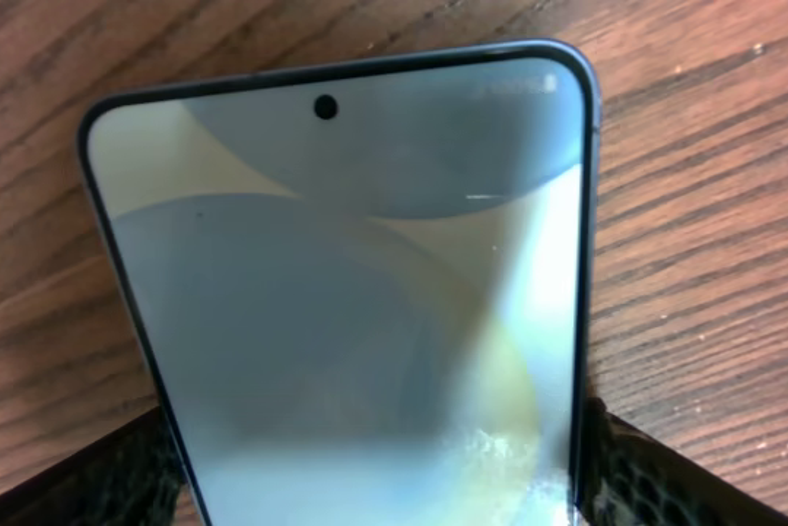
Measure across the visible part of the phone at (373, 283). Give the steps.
Real size ≈ 7.9 cm
Endpoints: (120, 283), (587, 283)
Size in pixels = 587 - 120 = 467 px
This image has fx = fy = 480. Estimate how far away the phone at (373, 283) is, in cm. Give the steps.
Distance = focal length · real size / size in pixels = 480 · 7.9 / 467 = 8.1 cm
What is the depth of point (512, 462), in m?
0.091
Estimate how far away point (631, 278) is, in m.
0.086
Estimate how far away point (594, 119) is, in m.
0.071
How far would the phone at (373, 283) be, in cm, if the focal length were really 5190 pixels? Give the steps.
Distance = focal length · real size / size in pixels = 5190 · 7.9 / 467 = 87.8 cm
